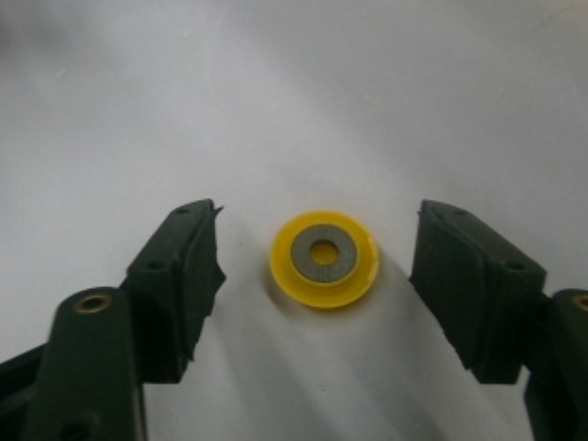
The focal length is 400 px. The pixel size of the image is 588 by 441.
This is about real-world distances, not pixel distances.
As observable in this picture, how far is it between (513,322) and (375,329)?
39 millimetres

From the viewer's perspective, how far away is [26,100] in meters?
0.157

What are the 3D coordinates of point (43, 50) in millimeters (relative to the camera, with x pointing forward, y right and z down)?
(174, -112, -76)

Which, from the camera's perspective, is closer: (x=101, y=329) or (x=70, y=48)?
(x=101, y=329)

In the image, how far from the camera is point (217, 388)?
98 millimetres

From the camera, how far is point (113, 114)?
0.150 metres

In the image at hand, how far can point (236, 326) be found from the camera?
0.106 metres

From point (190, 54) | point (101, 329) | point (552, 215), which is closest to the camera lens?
point (101, 329)

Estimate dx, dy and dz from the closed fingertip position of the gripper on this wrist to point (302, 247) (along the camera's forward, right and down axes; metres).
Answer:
(-0.004, -0.004, -0.001)

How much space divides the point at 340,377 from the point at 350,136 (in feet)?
0.262

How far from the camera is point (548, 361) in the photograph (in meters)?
0.065

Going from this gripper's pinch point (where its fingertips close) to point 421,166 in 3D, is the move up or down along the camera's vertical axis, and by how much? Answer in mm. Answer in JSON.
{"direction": "up", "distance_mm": 26}

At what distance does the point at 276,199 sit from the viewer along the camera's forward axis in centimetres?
12.7

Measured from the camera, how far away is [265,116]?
0.480ft

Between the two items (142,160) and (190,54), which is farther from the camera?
(190,54)

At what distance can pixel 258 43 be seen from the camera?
0.169 meters

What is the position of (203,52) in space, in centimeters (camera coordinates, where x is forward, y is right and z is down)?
(16.8, -3.9, -7.1)

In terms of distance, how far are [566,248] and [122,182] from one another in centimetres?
13.8

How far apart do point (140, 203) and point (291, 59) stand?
0.084m

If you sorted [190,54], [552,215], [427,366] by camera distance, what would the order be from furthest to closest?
[190,54]
[552,215]
[427,366]

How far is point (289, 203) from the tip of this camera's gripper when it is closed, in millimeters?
21

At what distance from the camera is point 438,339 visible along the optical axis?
10.3 centimetres

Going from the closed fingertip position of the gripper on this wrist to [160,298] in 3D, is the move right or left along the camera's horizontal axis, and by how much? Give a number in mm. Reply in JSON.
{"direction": "left", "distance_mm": 29}

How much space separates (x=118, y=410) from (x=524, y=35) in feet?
0.624

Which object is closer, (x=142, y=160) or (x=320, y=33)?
(x=142, y=160)

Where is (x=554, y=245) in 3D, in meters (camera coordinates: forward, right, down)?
(0.115, 0.074, 0.007)

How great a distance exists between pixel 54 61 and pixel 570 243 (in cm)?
20.5
